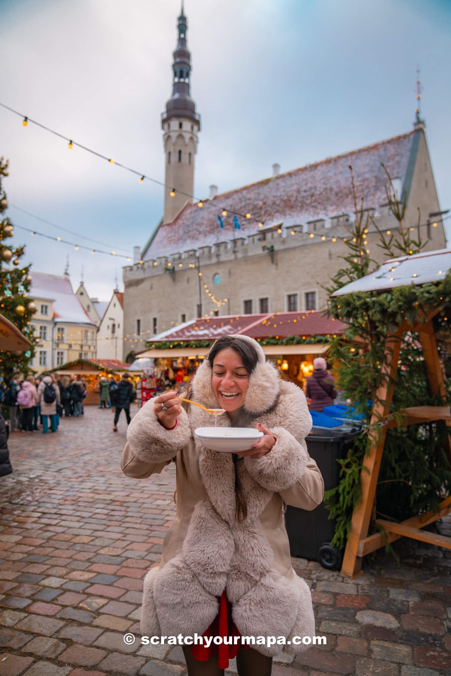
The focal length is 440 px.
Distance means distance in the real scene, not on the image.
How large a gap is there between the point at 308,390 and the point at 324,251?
60.9 ft

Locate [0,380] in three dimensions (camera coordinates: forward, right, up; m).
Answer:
(10.55, -5.39, -1.01)

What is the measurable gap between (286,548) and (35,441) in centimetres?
1020

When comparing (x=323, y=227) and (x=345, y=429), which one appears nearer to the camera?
(x=345, y=429)

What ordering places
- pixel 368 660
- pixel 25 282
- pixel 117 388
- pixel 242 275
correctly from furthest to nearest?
pixel 242 275 → pixel 117 388 → pixel 25 282 → pixel 368 660

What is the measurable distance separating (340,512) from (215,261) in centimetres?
2689

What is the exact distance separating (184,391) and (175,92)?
43049mm

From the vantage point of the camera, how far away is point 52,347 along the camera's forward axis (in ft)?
135

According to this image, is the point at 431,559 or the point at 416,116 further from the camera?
the point at 416,116

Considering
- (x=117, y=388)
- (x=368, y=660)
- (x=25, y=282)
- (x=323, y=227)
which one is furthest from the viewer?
(x=323, y=227)

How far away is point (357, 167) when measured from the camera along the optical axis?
85.9ft

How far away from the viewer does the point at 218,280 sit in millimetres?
29625

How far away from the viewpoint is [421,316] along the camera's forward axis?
3354 millimetres

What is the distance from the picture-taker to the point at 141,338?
35031 millimetres

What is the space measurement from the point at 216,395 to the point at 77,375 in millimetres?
26290

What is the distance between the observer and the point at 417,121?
25016 mm

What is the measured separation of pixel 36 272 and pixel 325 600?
45043 millimetres

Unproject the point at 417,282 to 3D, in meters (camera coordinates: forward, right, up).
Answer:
(3.34, 1.46, 0.42)

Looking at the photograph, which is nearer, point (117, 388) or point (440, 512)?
point (440, 512)

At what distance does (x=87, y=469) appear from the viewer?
749 centimetres

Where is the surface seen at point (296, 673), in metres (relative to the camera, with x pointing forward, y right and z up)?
(2.36, 0.38, -1.80)

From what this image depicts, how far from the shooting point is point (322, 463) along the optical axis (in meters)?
3.79

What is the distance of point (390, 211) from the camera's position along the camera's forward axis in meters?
21.5
